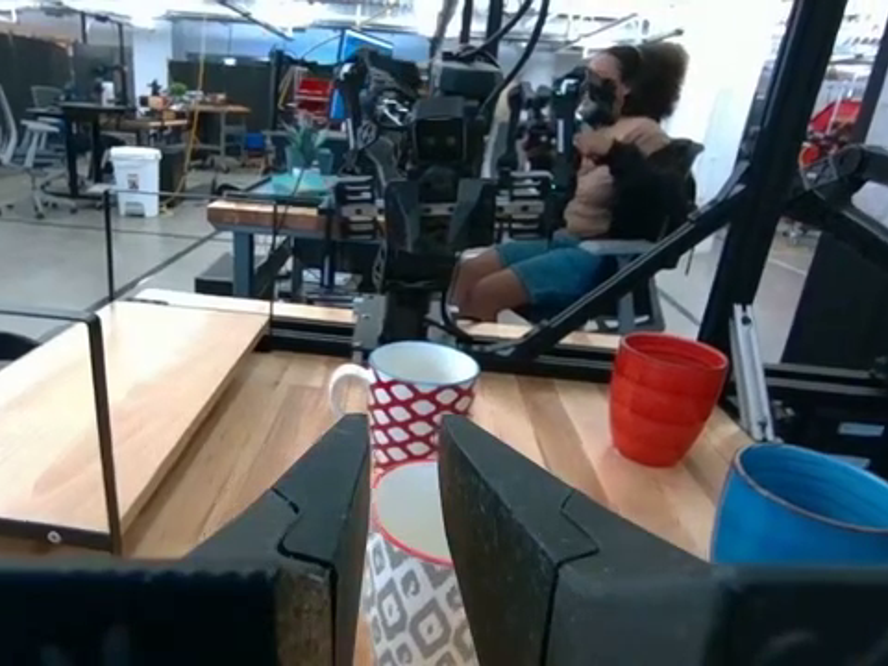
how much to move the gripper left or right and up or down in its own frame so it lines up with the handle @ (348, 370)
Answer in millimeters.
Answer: Left by 17 millimeters / down by 128 millimeters
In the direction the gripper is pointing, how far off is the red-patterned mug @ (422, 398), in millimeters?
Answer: Roughly 295 millimeters
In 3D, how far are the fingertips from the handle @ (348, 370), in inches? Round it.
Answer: Roughly 14 inches
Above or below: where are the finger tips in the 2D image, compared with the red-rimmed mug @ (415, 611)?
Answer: Above
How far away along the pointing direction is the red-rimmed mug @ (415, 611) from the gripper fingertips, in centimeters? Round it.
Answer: Roughly 12 centimeters
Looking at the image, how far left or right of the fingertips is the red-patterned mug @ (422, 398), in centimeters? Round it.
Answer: Right by 4 centimeters
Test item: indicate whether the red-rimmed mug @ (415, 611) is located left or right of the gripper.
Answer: Right
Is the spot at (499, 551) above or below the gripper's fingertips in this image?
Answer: Below
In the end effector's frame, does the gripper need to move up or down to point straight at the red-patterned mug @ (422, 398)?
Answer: Down
